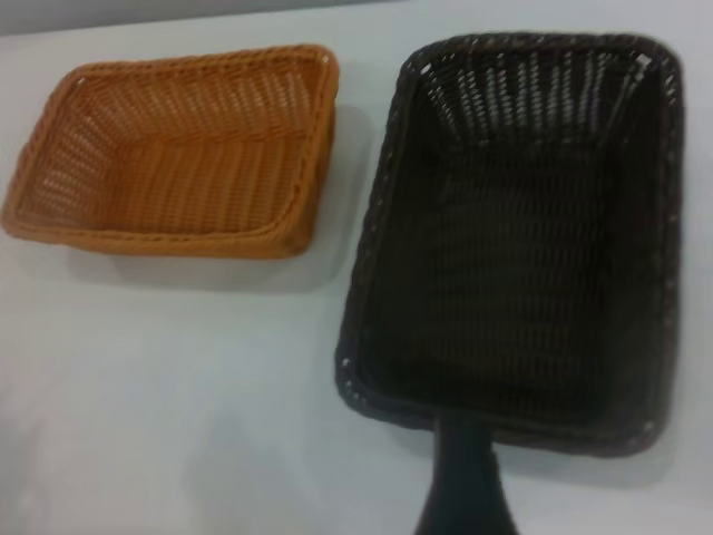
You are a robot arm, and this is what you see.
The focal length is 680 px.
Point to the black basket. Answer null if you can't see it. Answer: (524, 224)
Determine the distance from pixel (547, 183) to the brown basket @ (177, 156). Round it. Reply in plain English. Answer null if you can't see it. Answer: Looks like 15 in.
